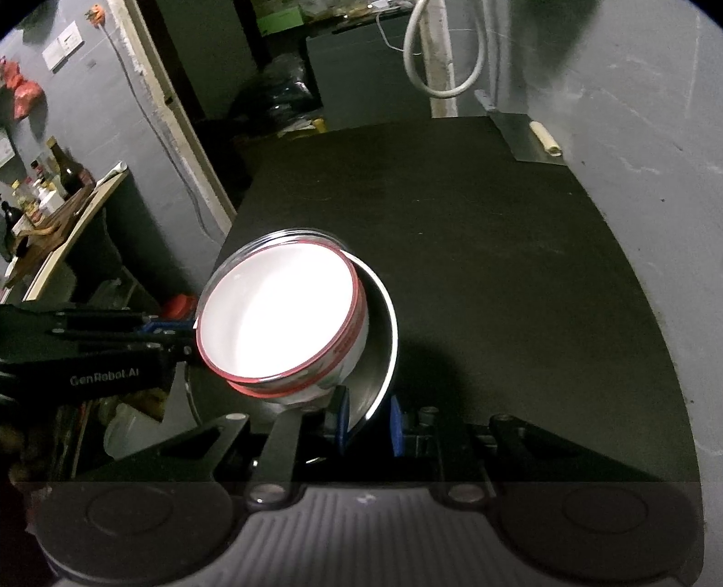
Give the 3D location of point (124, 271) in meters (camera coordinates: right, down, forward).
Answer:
(-0.891, -0.096, 1.046)

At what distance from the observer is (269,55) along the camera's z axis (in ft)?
5.26

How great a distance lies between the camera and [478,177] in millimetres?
411

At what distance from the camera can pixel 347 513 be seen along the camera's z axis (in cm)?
4.7

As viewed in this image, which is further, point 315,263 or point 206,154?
point 206,154

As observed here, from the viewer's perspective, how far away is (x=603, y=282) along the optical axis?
27.4cm

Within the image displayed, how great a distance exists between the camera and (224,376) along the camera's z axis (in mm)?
135

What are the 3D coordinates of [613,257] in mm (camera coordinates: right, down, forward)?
(271, -43, 289)

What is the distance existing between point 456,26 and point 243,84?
1499 mm

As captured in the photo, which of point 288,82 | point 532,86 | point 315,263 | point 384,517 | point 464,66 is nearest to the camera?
point 384,517

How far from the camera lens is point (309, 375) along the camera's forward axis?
13.4 cm

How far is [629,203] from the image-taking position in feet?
0.88

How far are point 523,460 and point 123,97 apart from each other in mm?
1117

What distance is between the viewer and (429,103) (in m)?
1.09

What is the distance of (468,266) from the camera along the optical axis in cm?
32.0

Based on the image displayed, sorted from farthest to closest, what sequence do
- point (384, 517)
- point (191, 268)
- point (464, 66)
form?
point (191, 268) → point (464, 66) → point (384, 517)

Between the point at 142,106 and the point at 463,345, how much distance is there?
1.02 m

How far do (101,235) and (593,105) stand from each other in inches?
51.63

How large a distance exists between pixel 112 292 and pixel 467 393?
127.1cm

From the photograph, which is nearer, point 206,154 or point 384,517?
point 384,517

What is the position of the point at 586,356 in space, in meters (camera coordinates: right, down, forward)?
(0.188, 0.050, 0.234)

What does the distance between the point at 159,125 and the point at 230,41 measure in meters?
1.16

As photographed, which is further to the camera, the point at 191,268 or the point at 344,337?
the point at 191,268
